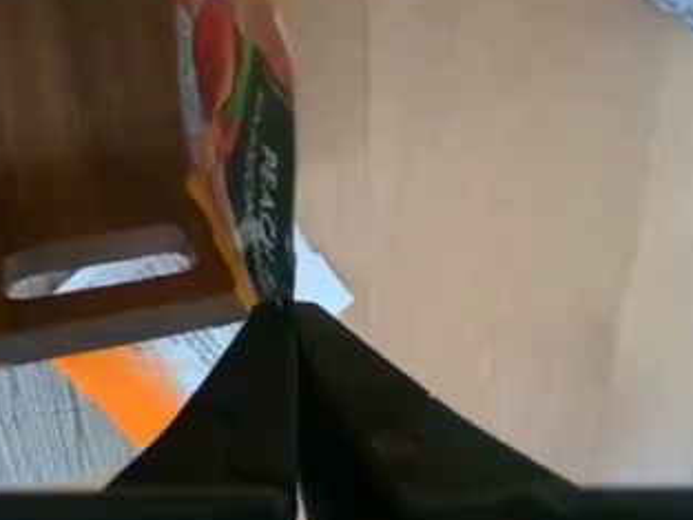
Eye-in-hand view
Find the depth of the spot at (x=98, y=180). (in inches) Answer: It's roughly 6.7 in from the lens.
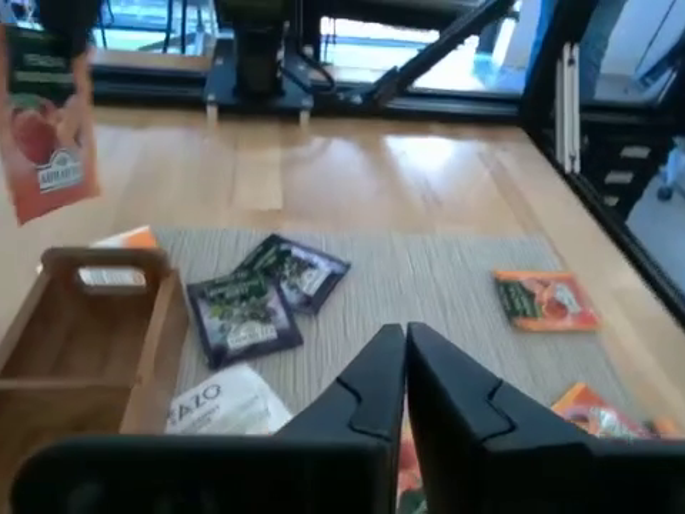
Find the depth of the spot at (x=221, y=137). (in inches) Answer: It's roughly 20.4 in from the lens.
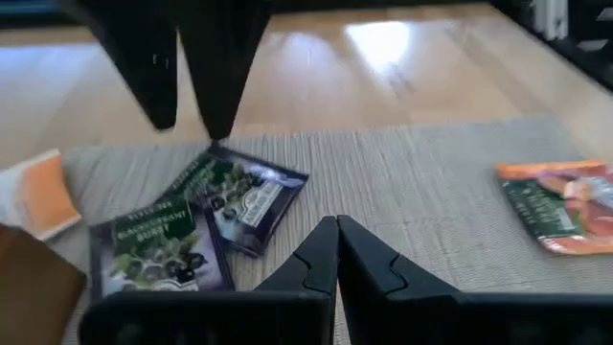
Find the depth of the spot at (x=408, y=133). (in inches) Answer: It's roughly 9.2 in from the lens.
